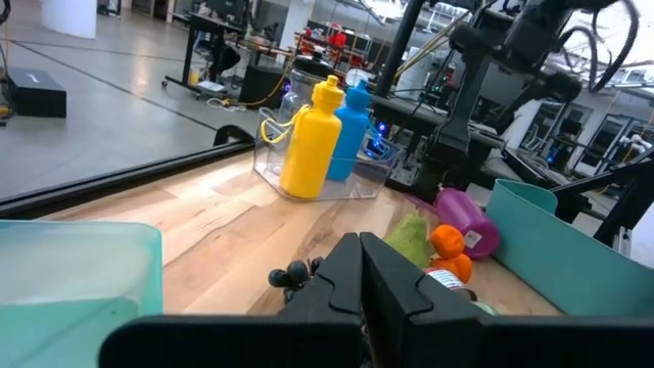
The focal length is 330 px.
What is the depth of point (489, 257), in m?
0.57
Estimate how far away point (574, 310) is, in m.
0.45
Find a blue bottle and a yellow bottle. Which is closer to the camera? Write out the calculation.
Blue bottle: pixel (353, 112), depth ≈ 59.7 cm
Yellow bottle: pixel (317, 131), depth ≈ 48.2 cm
Comparison: 48.2 < 59.7
Answer: yellow bottle
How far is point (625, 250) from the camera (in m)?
0.59
